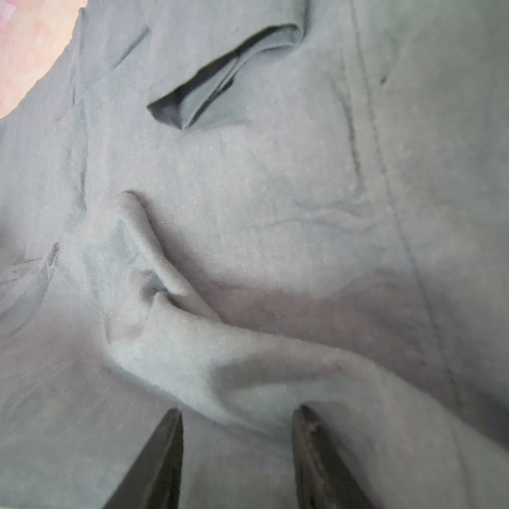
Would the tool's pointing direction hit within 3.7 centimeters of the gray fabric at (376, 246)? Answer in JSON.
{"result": false}

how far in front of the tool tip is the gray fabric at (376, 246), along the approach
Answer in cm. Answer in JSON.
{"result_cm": 2.1}

